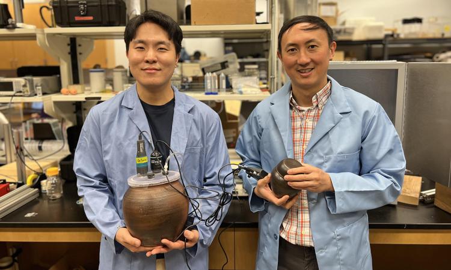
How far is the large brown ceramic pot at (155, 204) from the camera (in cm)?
111.1
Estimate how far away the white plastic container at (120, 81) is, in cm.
220.3
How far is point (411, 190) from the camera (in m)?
1.73
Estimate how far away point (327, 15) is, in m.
4.59
